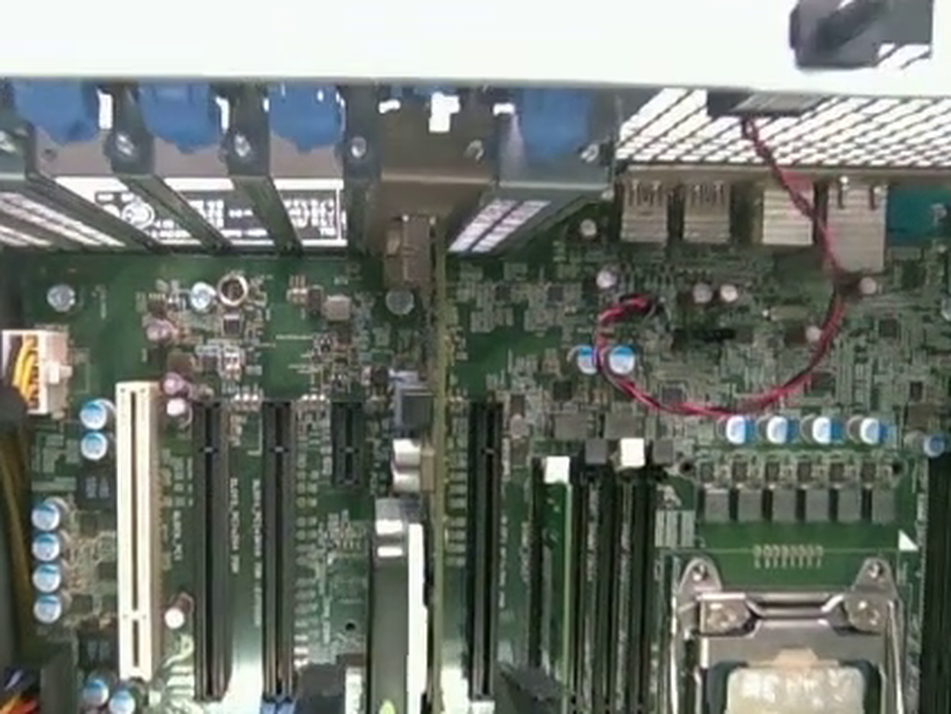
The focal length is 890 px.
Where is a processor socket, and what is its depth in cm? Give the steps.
Location: (791, 708)
Edge pixels: (669, 689), (902, 689)
Span in pixels = 902 - 669 = 233 px
Real span ≈ 7.4 cm
Depth = focal length * real span / span in pixels = 890 * 7.4 / 233 = 28.3 cm
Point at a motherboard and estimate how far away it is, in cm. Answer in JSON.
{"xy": [317, 335], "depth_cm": 26.6}
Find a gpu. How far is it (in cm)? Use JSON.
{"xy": [396, 697], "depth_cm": 18.8}
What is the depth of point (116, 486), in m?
0.261
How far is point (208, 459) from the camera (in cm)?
26.1
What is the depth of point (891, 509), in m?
0.268
